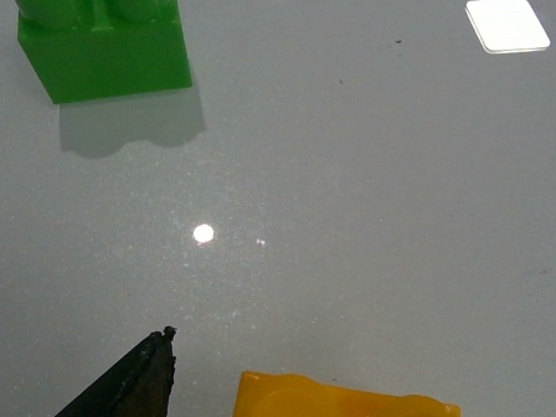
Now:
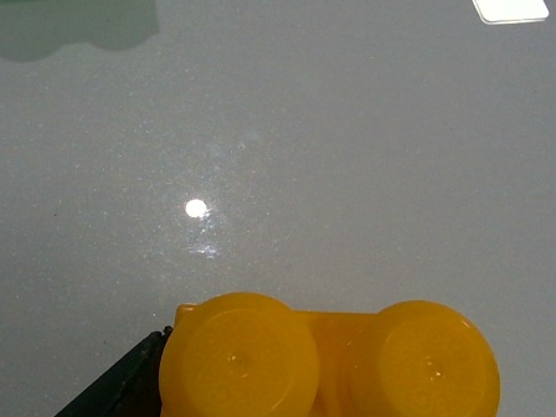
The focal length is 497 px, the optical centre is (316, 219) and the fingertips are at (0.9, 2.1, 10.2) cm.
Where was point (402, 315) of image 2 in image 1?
[406, 407]
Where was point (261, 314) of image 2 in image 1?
[306, 394]
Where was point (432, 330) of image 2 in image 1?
out of view
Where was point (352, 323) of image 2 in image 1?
[369, 400]
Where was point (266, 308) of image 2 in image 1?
[309, 389]
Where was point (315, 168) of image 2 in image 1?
[337, 250]
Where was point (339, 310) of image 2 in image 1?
[359, 388]
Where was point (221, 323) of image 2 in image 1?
[278, 398]
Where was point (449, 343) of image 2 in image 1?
out of view
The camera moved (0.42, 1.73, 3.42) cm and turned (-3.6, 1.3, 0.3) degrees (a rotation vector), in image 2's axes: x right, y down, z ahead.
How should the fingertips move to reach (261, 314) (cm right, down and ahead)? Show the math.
In image 1: (306, 394)
Lens distortion: small
With the camera's turn undone = (306, 394) rotated by (3.6, -1.3, -0.3) degrees = (296, 360)
Disparity in y = 360 - 314 = 46 px
Pixels from centre = 360 - 219 = 141 px
Depth = (focal length * move down - pixels from centre * move ahead) / disparity = (497 * 1.73 - 141 * 3.42) / 46 = (859.81 - 482.22) / 46 = 377.59 / 46 = 8.2 cm
Right of the camera = (x - centre x) * depth / focal length = (261 - 316) * 8.2 / 497 = -0.9 cm
Down from the camera = (y - centre y) * depth / focal length = (314 - 219) * 8.2 / 497 = 1.6 cm
Offset = (right, down, depth) - fingertips = (-0.9, 1.6, 8.2) - (0.9, 2.1, 10.2) = (-1.8, -0.5, -2.0) cm
Between the fingers? maybe
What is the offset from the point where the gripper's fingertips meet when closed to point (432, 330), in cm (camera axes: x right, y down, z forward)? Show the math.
In image 1: out of view, so can't triangulate
Depth ≈ 8.3 cm
Right of the camera = (x - centre x) * depth / focal length = (432 - 316) * 8.3 / 497 = 1.9 cm
Down from the camera = (y - centre y) * depth / focal length = (330 - 219) * 8.3 / 497 = 1.9 cm
Offset = (right, down, depth) - fingertips = (1.9, 1.9, 8.3) - (0.9, 2.1, 10.2) = (1.0, -0.2, -1.9) cm
Between the fingers? maybe
